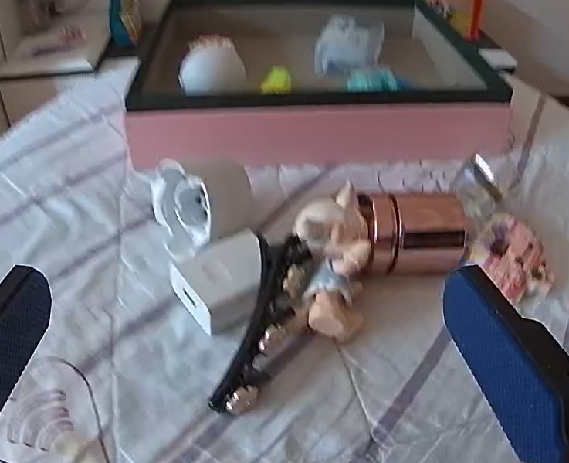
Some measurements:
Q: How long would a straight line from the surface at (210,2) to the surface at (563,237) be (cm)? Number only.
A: 41.1
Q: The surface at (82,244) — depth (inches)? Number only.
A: 10.7
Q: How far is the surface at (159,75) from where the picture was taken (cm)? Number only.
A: 37.4
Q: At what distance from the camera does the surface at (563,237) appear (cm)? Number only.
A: 28.0
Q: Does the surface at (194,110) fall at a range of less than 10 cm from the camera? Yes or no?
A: No
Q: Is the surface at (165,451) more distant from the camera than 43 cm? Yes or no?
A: No
